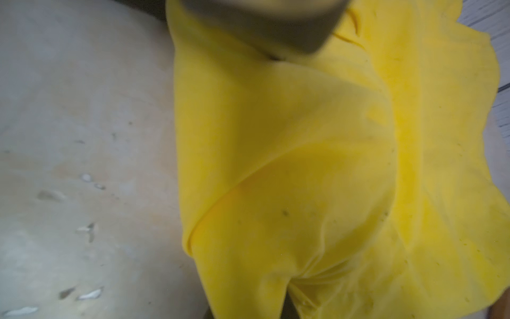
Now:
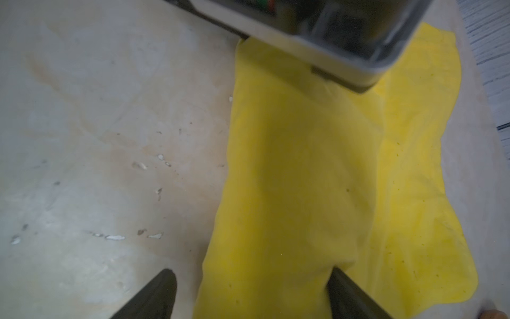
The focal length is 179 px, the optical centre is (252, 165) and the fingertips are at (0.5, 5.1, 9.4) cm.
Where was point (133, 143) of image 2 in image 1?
[37, 162]
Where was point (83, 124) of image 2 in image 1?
out of view
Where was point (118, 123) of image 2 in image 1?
[6, 135]
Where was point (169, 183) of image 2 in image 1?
[105, 214]
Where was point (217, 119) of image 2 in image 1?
[172, 113]
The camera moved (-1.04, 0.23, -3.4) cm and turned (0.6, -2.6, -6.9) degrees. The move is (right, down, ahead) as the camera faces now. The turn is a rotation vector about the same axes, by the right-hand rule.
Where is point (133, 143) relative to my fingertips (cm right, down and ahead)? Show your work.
In image 1: (37, 162)
Lens distortion: small
Without the rotation = (37, 162) rotated by (-0.6, 2.6, 6.9) degrees = (58, 140)
Disparity in x = 58 - 133 = -75 px
Pixels from centre = 58 - 252 = -194 px
Depth = (focal length * move right - pixels from centre * move ahead) / disparity = (179 * (-1.04) - (-194) * (-3.4)) / (-75) = (-186.16 - 659.6) / (-75) = -845.76 / (-75) = 11.3 cm
Right of the camera = (x - centre x) * depth / focal length = (133 - 252) * 11.3 / 179 = -7.5 cm
Down from the camera = (y - centre y) * depth / focal length = (143 - 165) * 11.3 / 179 = -1.4 cm
Offset = (right, down, depth) - fingertips = (-7.5, -1.4, 11.3) - (0.5, 5.1, 9.4) = (-8.0, -6.5, 1.9) cm
Would closing now pinch that exact spot? no
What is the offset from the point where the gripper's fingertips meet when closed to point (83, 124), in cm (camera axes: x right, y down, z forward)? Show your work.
In image 1: out of view, so can't triangulate
Estimated depth ~ 10.3 cm
Right of the camera = (x - centre x) * depth / focal length = (83 - 252) * 10.3 / 179 = -9.7 cm
Down from the camera = (y - centre y) * depth / focal length = (124 - 165) * 10.3 / 179 = -2.4 cm
Offset = (right, down, depth) - fingertips = (-9.7, -2.4, 10.3) - (0.5, 5.1, 9.4) = (-10.2, -7.5, 0.9) cm
Would closing now pinch that exact spot? no
